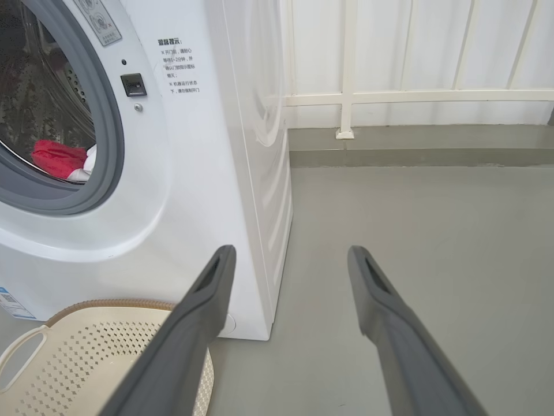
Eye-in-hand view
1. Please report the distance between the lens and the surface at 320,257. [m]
Close to 0.751 m.
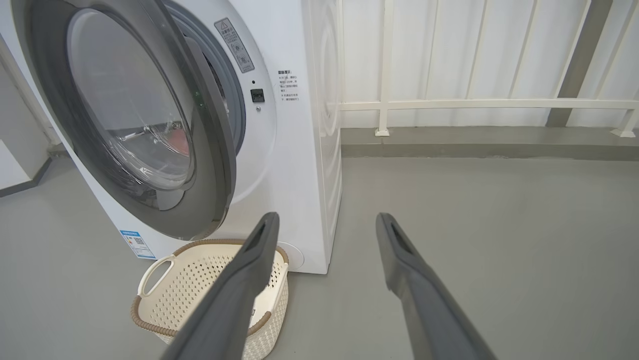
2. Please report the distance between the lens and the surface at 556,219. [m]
Close to 0.790 m.
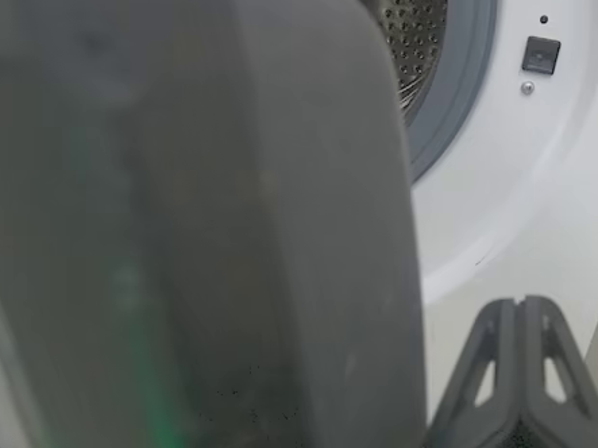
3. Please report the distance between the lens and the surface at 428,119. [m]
Close to 0.437 m.
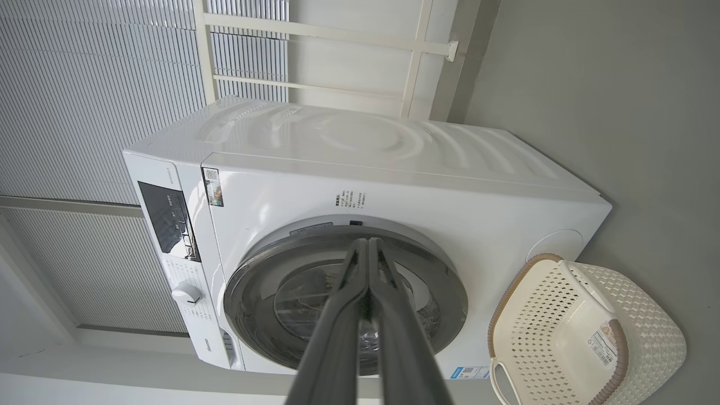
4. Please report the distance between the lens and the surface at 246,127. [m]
Close to 0.564 m.
